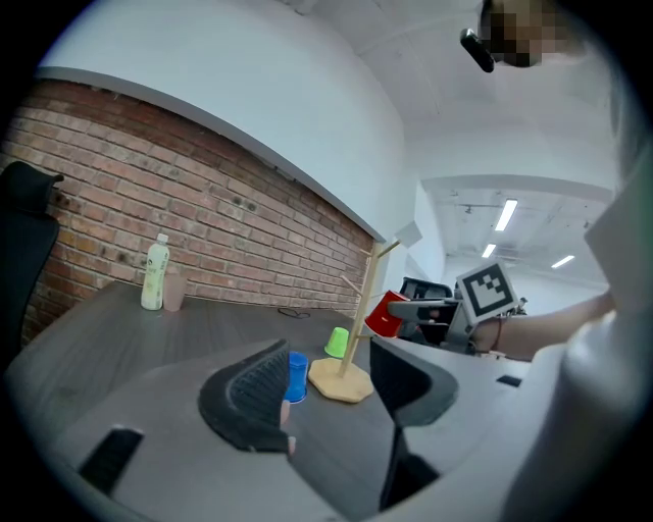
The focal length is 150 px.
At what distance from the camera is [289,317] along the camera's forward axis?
2.237 feet

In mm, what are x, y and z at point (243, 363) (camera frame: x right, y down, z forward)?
(-44, 53, 64)

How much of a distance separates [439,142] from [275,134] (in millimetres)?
1750

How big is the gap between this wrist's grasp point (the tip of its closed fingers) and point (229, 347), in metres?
0.36

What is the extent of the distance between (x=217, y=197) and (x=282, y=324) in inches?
23.42

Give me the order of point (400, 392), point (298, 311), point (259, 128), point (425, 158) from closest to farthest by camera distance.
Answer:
point (400, 392) < point (259, 128) < point (298, 311) < point (425, 158)

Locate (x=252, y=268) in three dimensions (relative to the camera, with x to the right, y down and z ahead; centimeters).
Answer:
(-35.9, 3.6, 68.5)

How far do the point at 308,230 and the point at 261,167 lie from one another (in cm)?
42.4

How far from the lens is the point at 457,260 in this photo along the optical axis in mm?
4649

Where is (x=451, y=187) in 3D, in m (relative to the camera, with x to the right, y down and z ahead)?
(1.238, -0.747, 1.213)

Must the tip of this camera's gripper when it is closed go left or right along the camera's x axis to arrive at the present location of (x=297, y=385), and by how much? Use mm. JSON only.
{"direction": "left", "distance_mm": 63}

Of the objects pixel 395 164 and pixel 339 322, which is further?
pixel 395 164

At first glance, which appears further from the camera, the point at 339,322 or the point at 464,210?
the point at 464,210

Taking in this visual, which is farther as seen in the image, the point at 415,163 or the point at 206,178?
the point at 415,163

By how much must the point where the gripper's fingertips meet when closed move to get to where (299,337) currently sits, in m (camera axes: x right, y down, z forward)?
(-0.109, 0.218, 0.393)

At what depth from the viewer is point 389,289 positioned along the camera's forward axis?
132.1cm

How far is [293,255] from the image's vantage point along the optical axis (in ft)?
2.75

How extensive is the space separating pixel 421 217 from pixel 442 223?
2.96 m

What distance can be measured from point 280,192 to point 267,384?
81.7cm

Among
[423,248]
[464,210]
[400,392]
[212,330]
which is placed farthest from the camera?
[464,210]

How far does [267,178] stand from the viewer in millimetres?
677

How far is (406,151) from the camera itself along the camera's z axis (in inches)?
57.31

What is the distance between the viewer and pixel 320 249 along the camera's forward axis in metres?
0.97

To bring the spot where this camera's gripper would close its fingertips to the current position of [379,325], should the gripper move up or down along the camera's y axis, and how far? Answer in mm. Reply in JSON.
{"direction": "down", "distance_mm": 59}

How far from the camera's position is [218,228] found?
0.56 m

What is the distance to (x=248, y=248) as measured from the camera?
0.66m

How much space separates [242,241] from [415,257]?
205.3 centimetres
